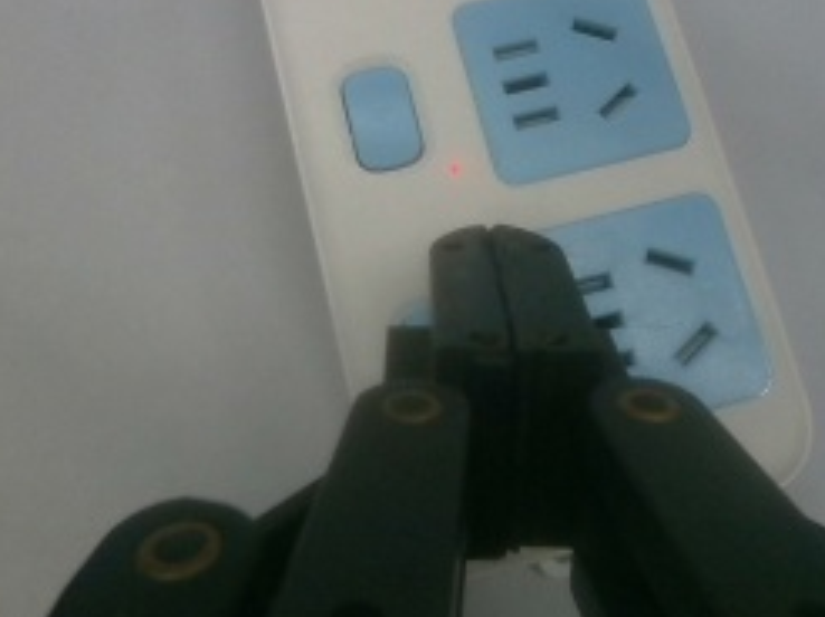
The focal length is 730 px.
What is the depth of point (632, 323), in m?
0.116
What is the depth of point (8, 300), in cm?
14.5
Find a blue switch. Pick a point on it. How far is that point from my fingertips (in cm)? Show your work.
Where the fingertips would meet: pixel (482, 280), depth ≈ 11.2 cm
Blue switch: pixel (377, 112), depth ≈ 12.3 cm
Forward = object depth - fingertip depth = 12.3 - 11.2 = 1.1 cm
Right of the fingertips ≈ -1.7 cm
Down from the fingertips ≈ -2.8 cm
Distance = sqrt(forward^2 + right^2 + down^2) = sqrt(1.1^2 + (-1.7)^2 + (-2.8)^2) = 3.5 cm
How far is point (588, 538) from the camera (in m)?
0.074
